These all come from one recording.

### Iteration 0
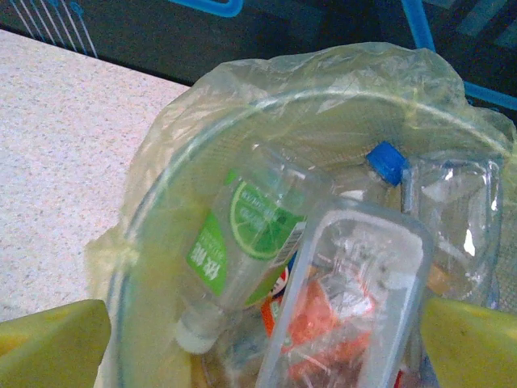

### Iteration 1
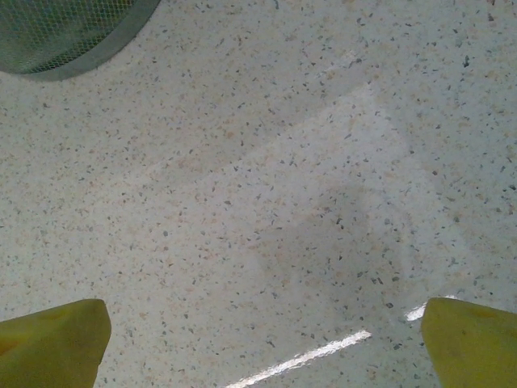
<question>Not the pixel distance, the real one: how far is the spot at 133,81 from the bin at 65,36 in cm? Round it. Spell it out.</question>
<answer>five centimetres</answer>
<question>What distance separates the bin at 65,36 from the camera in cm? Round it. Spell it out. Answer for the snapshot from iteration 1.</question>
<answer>twenty centimetres</answer>
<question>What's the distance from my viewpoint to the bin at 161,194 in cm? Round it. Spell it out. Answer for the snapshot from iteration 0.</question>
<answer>fifteen centimetres</answer>
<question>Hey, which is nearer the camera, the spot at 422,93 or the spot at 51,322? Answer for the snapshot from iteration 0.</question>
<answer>the spot at 51,322</answer>
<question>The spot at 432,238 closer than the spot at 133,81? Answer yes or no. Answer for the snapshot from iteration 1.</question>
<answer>yes</answer>
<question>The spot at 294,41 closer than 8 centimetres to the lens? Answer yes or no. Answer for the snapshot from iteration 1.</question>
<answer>no</answer>
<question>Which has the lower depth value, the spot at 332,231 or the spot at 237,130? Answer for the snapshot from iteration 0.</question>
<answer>the spot at 332,231</answer>
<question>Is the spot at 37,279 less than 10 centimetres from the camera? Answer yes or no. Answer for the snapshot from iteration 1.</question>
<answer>no</answer>
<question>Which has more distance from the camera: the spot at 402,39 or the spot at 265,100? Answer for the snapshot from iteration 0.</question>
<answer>the spot at 402,39</answer>
